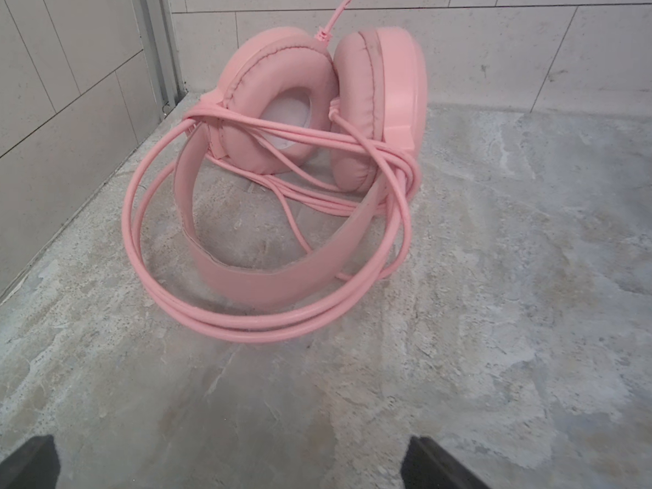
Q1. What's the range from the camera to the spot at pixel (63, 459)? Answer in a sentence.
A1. I'd say 15.3 centimeters.

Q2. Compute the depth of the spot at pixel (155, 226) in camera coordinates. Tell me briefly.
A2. 26.2 centimeters or so.

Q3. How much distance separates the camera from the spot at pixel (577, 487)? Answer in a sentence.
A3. It's about 18.3 centimeters away.

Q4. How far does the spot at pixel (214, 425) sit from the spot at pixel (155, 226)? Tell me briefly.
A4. Just about 15.1 centimeters.

